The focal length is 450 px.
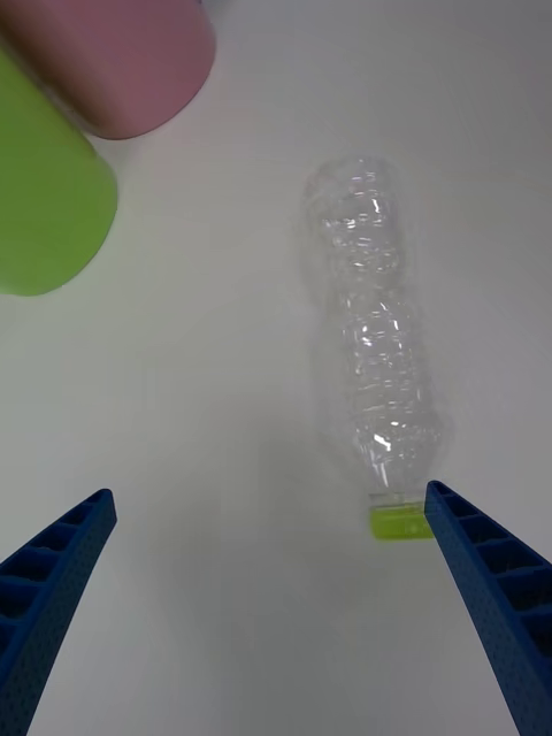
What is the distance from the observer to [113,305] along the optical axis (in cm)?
36.1

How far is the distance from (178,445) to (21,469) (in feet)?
0.459

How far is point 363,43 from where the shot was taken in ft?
1.140

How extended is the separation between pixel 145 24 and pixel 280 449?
0.324 m

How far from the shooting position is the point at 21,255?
1.119 feet

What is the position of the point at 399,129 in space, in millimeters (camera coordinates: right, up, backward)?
(88, 169, -314)

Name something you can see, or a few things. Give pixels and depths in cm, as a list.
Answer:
- bottle (374,374): 26.5 cm

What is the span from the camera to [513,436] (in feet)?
0.770

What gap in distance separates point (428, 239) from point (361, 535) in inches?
7.19

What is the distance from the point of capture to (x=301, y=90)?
35.6cm

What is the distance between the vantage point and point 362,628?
232mm

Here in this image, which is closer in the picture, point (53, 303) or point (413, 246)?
point (413, 246)

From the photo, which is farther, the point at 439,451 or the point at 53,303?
the point at 53,303

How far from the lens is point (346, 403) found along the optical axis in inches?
10.66

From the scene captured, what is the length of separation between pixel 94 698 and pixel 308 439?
0.673ft

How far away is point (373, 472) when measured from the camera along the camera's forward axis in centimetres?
23.4

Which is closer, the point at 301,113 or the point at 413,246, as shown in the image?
the point at 413,246

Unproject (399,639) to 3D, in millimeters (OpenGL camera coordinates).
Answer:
(63, -135, -225)
